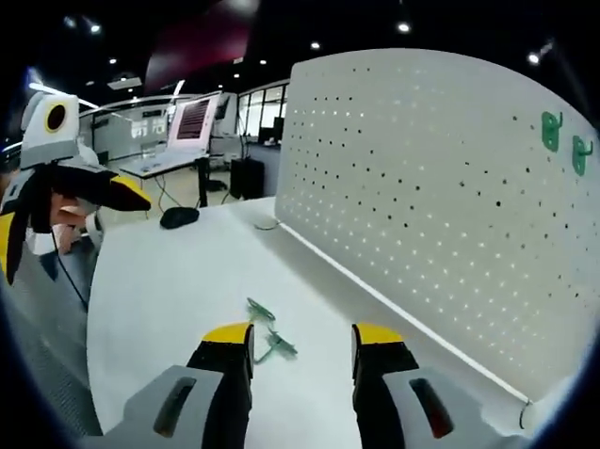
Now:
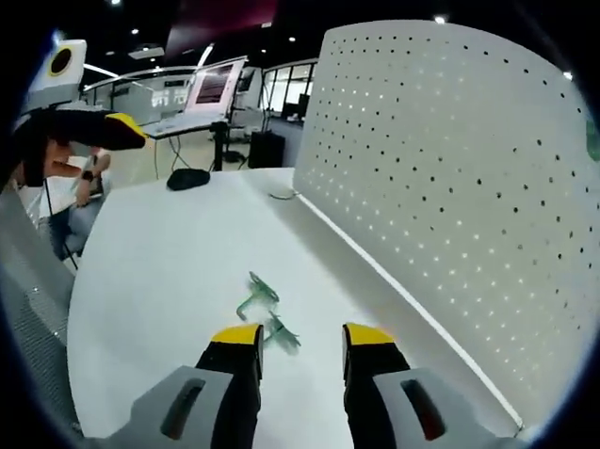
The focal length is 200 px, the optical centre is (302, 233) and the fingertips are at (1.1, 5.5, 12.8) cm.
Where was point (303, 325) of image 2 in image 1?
[298, 336]
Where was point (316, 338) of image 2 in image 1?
[313, 348]
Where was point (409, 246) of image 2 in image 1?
[383, 259]
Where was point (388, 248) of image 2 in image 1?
[364, 263]
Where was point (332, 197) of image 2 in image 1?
[312, 223]
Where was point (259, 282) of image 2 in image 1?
[257, 306]
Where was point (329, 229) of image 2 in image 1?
[312, 252]
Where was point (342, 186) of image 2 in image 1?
[319, 214]
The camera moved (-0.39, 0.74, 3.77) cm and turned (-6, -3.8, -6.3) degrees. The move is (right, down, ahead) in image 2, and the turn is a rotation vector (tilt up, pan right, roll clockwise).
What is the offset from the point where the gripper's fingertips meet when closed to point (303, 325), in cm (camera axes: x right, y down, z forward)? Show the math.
Match in image 1: (298, 336)
Lens distortion: too large to triangulate
Depth ~ 18.6 cm
Right of the camera ~ 0.0 cm
Down from the camera ~ 9.3 cm
From the fingertips = (right, down, depth) - fingertips = (0.0, 9.3, 18.6) - (1.1, 5.5, 12.8) = (-1.1, 3.8, 5.8) cm
Between the fingers? no
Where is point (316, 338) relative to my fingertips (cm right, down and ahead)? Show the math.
Match in image 1: (313, 348)
Lens distortion: too large to triangulate
Depth ~ 17.6 cm
Right of the camera ~ 1.4 cm
Down from the camera ~ 10.4 cm
From the fingertips = (right, down, depth) - fingertips = (1.4, 10.4, 17.6) - (1.1, 5.5, 12.8) = (0.3, 4.9, 4.8) cm
Between the fingers? no
